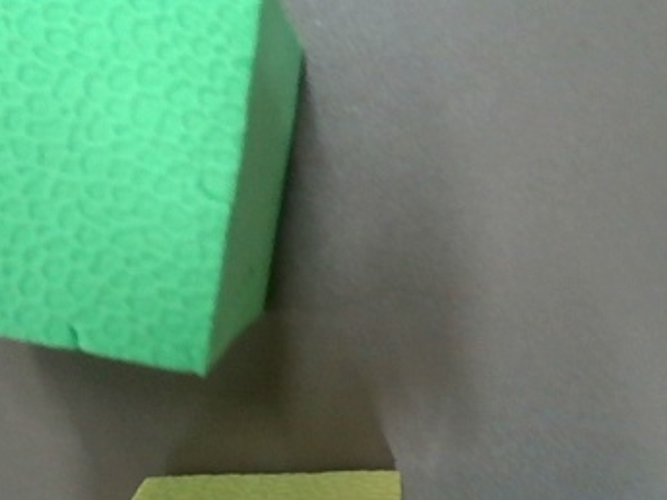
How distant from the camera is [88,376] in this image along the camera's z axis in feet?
0.577

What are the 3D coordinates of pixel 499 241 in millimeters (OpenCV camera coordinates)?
(37, -2, 170)

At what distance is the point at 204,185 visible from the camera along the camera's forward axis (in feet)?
0.364

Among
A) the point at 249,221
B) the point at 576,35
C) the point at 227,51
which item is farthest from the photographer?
the point at 576,35

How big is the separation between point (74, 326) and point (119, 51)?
41 millimetres

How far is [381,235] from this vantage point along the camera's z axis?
170 millimetres

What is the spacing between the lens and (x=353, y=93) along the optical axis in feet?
0.552

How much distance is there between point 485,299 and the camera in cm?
17.1

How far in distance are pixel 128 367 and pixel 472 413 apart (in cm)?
8.1

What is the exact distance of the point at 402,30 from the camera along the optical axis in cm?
16.6

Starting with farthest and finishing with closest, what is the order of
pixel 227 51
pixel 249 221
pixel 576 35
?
1. pixel 576 35
2. pixel 249 221
3. pixel 227 51

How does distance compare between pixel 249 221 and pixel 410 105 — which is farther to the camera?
pixel 410 105

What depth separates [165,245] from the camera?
112mm

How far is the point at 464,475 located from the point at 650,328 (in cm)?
5.4

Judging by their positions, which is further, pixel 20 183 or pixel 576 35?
pixel 576 35

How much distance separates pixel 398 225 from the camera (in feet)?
0.558

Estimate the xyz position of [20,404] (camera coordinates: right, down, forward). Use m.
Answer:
(-0.076, 0.037, 0.177)

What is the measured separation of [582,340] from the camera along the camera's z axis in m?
0.171

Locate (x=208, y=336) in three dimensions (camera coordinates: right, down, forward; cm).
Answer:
(-1.9, 1.3, 11.3)

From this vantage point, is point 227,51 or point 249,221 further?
point 249,221

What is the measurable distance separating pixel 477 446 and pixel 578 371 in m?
0.029

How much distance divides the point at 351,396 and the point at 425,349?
2.0 cm

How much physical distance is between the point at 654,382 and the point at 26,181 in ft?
0.455
